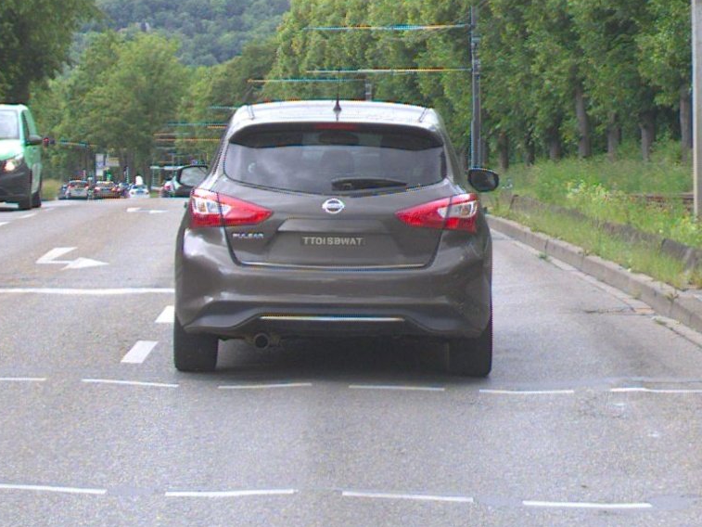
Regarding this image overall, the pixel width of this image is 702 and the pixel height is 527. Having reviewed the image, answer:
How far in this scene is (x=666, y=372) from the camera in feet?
59.4

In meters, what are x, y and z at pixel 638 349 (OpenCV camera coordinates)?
(1.76, 0.52, 19.41)

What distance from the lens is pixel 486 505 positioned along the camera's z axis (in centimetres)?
1247

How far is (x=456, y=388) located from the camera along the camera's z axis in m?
17.2

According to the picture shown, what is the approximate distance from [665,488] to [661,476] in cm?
45

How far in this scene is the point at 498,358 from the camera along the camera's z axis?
17048 millimetres

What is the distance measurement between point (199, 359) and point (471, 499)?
4697mm

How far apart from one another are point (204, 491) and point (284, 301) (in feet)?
12.4

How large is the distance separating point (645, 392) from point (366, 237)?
174cm

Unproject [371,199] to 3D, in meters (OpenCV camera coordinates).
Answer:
(0.11, -0.33, 16.72)

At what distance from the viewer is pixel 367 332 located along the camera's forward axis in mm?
16596

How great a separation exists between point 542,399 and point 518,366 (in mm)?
361

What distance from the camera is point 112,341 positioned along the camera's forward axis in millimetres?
19592

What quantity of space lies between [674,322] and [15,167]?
3317cm

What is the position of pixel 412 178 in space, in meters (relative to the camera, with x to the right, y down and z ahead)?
(0.33, -0.45, 16.88)

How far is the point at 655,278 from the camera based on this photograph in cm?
2551

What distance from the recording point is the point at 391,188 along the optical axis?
1677 centimetres

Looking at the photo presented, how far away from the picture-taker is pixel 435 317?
16.6 meters
